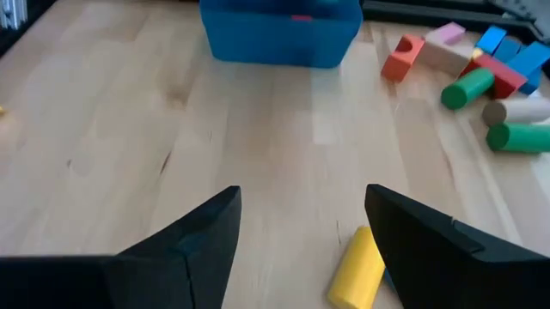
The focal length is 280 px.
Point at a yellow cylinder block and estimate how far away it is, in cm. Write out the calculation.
Location: (356, 270)
Edges: (341, 262), (381, 280)
Span in pixels = √((381 - 341)² + (280 - 262)²) = 44 px
Real span ≈ 3.0 cm
Depth = focal length · real span / span in pixels = 280 · 3.0 / 44 = 19.1 cm
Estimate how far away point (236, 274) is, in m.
0.22
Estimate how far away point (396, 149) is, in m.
0.30
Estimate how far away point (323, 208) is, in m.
0.25
